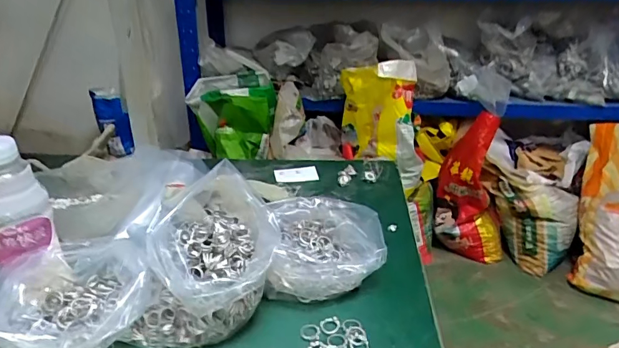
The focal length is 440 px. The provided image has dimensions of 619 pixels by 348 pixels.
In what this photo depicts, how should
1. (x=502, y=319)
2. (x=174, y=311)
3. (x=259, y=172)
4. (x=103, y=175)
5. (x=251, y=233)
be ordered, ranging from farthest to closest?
(x=502, y=319)
(x=259, y=172)
(x=103, y=175)
(x=251, y=233)
(x=174, y=311)

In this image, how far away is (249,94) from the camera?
5.806ft

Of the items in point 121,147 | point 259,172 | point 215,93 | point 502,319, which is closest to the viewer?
point 259,172

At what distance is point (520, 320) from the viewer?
1.49m

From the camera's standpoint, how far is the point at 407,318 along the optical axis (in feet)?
1.58

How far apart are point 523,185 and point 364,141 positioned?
632 millimetres

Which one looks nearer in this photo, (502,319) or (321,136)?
(502,319)

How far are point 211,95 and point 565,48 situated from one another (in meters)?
1.46

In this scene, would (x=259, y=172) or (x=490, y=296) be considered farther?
(x=490, y=296)

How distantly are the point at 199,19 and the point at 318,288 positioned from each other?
159.2 cm

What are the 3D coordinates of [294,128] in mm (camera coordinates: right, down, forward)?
(-58, -180, 1740)

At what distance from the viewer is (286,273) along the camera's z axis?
49.3cm

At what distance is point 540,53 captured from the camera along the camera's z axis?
1852 mm

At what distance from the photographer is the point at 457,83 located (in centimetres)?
178.5

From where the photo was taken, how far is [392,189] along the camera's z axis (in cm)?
76.2

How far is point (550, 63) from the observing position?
1861 millimetres

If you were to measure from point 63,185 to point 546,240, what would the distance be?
5.412 feet

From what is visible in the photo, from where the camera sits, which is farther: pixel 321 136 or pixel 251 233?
pixel 321 136

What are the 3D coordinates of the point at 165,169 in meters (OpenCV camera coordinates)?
(-0.227, -0.006, 0.698)

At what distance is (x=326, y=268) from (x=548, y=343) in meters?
1.22

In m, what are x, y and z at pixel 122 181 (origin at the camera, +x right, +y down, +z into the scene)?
(-0.295, 0.012, 0.700)

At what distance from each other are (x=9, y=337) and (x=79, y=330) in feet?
0.26

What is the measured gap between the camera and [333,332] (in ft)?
1.53
